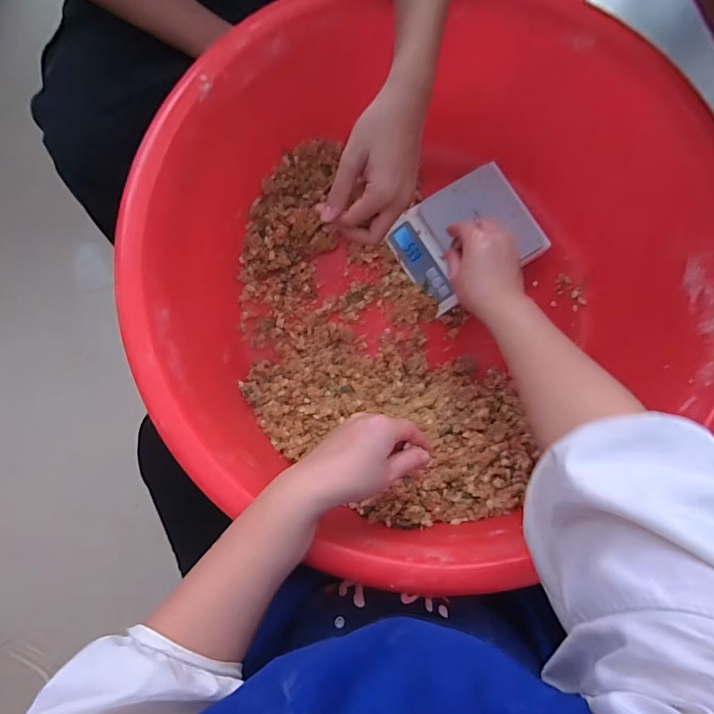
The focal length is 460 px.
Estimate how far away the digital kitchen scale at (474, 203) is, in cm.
63.5
